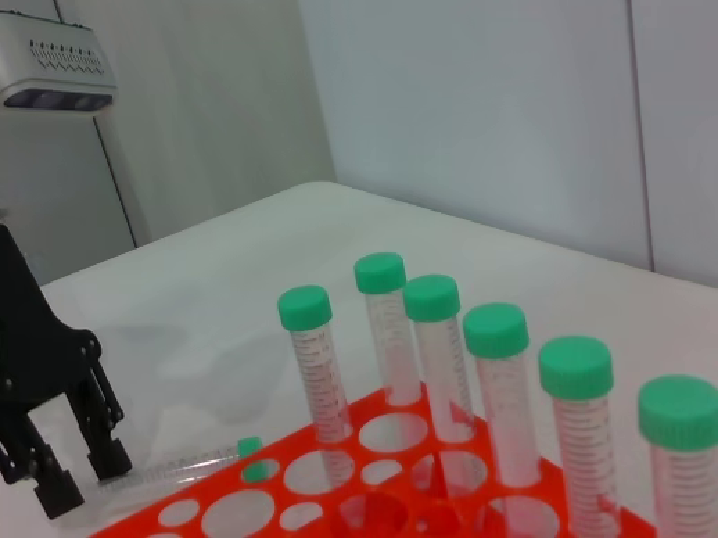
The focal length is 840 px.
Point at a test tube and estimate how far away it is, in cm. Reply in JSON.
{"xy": [380, 278], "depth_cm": 34.9}
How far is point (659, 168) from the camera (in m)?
0.53
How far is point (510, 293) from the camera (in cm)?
57.9
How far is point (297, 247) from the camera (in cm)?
74.4
